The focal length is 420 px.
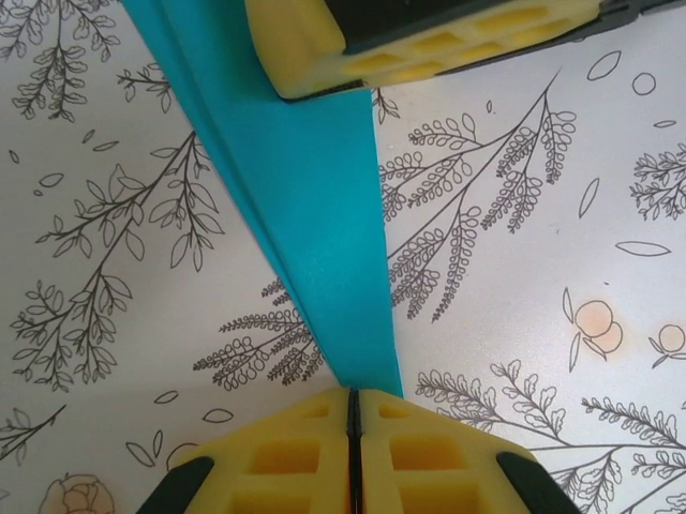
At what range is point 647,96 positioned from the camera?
0.105 m

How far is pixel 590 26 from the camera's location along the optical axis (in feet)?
0.246

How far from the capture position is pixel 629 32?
106 mm

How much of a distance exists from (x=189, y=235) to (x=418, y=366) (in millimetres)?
61

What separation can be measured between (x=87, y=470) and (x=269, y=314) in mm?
52

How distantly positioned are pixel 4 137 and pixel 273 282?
6.9 cm

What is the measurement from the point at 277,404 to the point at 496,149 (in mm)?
80

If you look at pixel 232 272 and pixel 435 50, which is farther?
pixel 232 272

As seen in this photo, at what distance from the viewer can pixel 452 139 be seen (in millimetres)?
101

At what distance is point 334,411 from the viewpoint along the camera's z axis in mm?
79

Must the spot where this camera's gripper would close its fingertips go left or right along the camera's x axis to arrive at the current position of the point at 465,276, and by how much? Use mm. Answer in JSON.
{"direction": "right", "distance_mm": 26}

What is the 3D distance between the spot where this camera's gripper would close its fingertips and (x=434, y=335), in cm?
2.5

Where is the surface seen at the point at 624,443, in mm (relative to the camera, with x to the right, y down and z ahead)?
(67, 45, 99)

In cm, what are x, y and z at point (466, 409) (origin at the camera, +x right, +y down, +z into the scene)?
(2.8, 3.6, 9.7)

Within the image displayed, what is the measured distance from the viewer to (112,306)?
0.093 m

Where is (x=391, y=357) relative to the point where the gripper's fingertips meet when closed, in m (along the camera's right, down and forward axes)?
(0.009, -0.011, 0.003)

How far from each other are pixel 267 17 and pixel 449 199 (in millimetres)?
55

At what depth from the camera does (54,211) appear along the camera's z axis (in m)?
0.093

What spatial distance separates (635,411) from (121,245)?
0.127m

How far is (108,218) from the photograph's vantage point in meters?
0.094

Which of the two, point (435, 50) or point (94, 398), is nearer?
point (435, 50)

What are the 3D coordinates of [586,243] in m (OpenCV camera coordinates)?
(0.059, -0.003, 0.102)

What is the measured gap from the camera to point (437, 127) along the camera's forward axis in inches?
3.97

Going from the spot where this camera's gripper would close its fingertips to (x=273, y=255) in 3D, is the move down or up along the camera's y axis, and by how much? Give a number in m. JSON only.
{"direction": "up", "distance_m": 0.035}

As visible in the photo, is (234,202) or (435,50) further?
(234,202)
